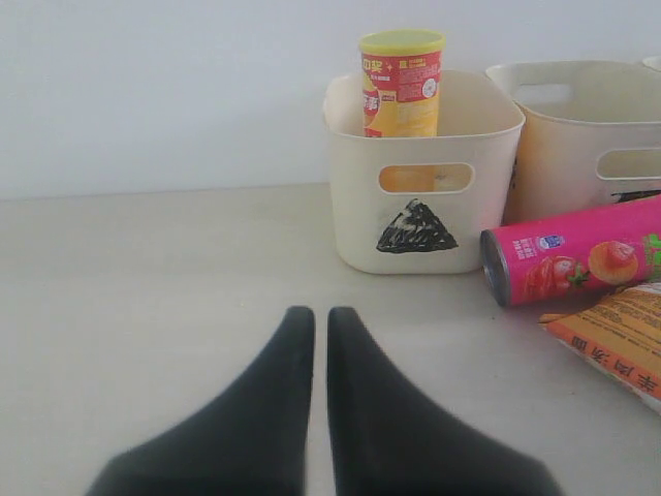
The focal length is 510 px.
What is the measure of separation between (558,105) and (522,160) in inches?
8.19

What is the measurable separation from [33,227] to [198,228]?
0.202m

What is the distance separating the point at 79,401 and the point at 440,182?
32.9 centimetres

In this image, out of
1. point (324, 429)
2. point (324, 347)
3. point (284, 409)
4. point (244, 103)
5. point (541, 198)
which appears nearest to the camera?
point (284, 409)

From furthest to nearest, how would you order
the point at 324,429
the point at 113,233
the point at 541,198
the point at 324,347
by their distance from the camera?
the point at 113,233 > the point at 541,198 > the point at 324,429 > the point at 324,347

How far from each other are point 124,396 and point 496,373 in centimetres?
27.2

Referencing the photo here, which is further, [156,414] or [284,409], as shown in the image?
[156,414]

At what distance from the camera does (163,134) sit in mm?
653

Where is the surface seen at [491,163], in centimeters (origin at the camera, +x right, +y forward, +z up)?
(13.5, 42.3, 5.1)

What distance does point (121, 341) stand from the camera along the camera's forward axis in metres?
0.426

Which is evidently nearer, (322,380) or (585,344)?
(322,380)

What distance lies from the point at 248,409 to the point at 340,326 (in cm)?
3.6

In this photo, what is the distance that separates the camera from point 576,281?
0.390 meters

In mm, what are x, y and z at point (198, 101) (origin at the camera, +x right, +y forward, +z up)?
(-161, 634, 153)

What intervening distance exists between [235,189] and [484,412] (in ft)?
1.481

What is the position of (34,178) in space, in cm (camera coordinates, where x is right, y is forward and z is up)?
(-38.6, 67.4, 6.1)

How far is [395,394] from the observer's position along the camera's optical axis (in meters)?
0.075

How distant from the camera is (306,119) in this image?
652mm

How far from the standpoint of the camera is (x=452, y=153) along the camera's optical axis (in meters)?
0.413

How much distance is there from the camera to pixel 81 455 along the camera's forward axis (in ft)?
1.082

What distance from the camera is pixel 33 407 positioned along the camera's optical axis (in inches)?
14.42

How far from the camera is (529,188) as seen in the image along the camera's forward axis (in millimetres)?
488

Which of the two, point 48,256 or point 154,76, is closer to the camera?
point 48,256
